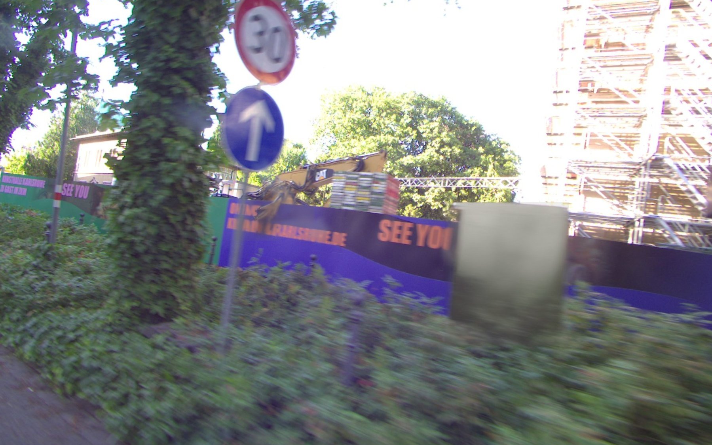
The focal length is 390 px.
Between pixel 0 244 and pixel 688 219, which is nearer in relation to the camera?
pixel 0 244

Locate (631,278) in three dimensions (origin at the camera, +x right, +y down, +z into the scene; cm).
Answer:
(377, 74, 527)

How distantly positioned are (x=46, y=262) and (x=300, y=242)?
3.77m

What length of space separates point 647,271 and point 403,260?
340 cm

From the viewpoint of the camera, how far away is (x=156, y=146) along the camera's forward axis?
3.70 meters

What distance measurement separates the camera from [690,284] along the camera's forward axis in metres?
5.13

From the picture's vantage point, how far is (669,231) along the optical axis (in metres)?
12.9

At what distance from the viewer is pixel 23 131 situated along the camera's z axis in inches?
412

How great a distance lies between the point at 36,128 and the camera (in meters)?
10.5

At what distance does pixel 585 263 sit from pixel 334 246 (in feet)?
13.1

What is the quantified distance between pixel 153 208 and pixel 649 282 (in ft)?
20.0

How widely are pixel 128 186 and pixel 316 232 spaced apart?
13.0 ft

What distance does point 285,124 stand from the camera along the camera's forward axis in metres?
3.06

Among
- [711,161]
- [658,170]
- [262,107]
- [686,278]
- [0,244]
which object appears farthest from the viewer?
[658,170]

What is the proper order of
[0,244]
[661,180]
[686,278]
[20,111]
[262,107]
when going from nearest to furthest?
[262,107] → [686,278] → [0,244] → [20,111] → [661,180]

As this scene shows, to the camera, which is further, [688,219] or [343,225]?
[688,219]

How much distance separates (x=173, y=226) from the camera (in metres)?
3.69

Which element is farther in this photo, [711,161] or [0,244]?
[0,244]

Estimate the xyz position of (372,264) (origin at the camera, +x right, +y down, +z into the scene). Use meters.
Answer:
(0.28, 0.70, 6.71)

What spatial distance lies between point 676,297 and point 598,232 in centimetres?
1303

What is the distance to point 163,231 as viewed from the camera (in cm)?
362

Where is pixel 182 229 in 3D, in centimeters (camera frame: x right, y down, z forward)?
(-166, 6, 377)

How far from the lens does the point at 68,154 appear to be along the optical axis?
5738 cm
